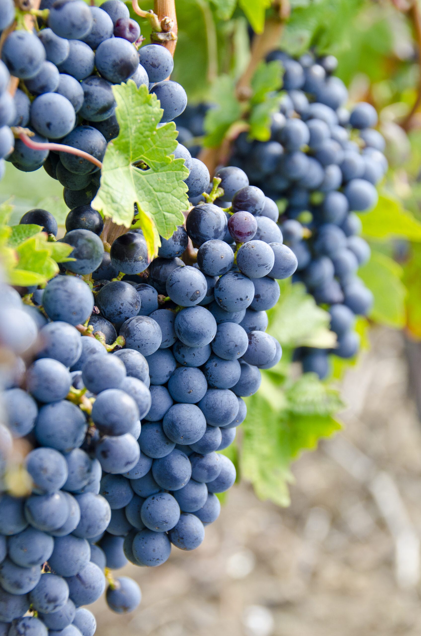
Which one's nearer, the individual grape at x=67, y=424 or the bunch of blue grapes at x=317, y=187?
The individual grape

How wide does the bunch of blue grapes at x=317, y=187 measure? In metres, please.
0.10 m

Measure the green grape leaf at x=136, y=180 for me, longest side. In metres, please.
0.06 m

